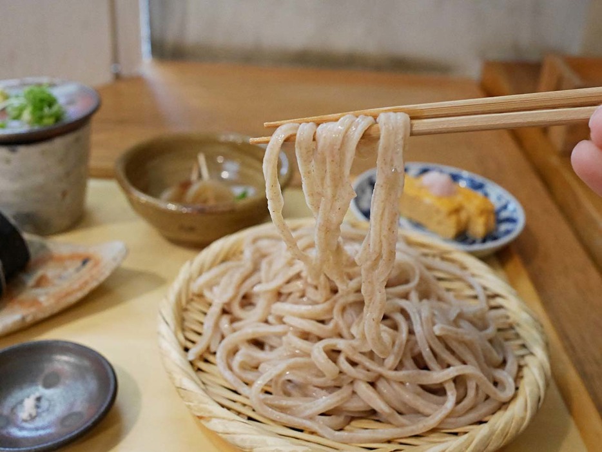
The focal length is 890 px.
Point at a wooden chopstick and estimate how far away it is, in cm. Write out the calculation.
Pixel: (481, 121)
Edges: (252, 142), (595, 108)
Apparent size = sqrt((595 - 252)^2 + (142 - 108)^2) = 345 px
Actual size ≈ 15.6 cm
Depth = focal length * actual size / apparent size = 890 * 15.6 / 345 = 40.2 cm
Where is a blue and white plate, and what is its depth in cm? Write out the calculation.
Pixel: (464, 180)
Edges: (353, 184), (523, 222)
Apparent size = sqrt((523 - 353)^2 + (222 - 184)^2) = 174 px
Actual size ≈ 11.8 cm
Depth = focal length * actual size / apparent size = 890 * 11.8 / 174 = 60.4 cm
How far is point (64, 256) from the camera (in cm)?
52.6
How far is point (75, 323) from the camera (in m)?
0.501
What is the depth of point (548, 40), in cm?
87.4
